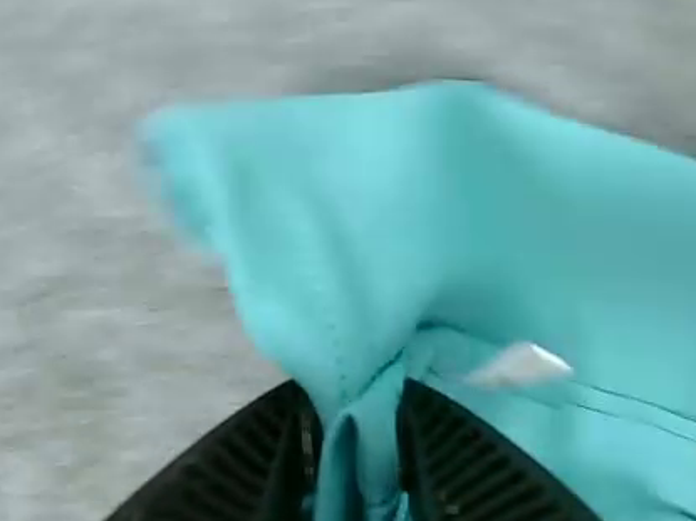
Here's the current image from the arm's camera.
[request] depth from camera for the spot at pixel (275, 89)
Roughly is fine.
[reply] 17 cm
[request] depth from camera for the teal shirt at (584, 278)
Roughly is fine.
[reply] 15 cm
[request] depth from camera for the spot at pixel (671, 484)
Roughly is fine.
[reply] 15 cm
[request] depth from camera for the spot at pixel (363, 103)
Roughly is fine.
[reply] 14 cm
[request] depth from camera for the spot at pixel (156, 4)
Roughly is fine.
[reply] 17 cm
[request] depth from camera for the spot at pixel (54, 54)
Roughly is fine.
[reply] 17 cm
